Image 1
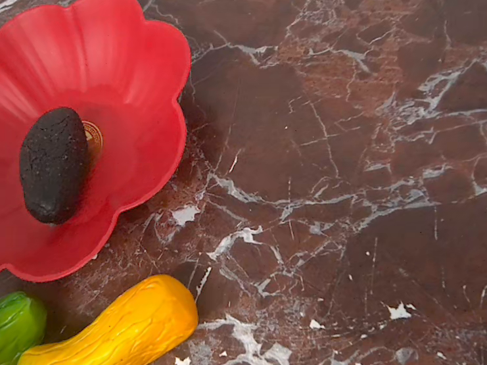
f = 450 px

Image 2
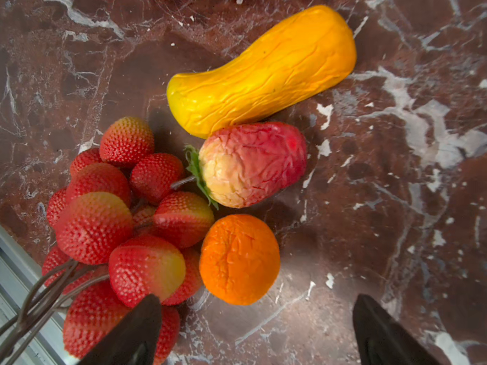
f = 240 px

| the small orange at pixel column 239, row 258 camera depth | 13.7 cm |
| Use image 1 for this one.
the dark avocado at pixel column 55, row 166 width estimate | 5.6 cm |
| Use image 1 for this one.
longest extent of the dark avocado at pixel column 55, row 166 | 8.5 cm |
